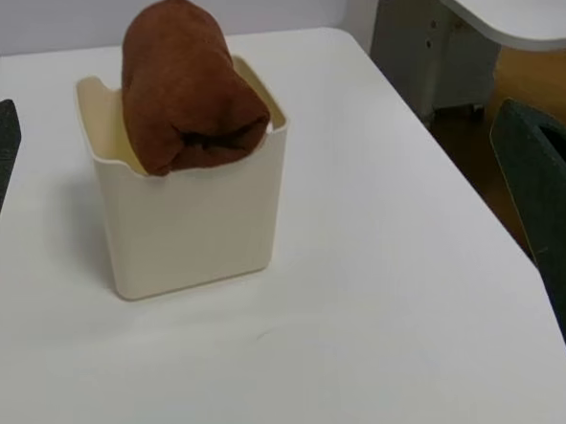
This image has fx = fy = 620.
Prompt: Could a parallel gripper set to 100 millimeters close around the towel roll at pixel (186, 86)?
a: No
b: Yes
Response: b

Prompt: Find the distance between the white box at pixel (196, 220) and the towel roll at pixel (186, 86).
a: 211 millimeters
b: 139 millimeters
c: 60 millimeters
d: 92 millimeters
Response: d

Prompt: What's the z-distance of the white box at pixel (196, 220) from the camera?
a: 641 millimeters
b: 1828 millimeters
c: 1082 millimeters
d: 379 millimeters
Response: d

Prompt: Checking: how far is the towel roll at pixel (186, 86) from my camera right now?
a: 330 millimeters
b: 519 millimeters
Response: a

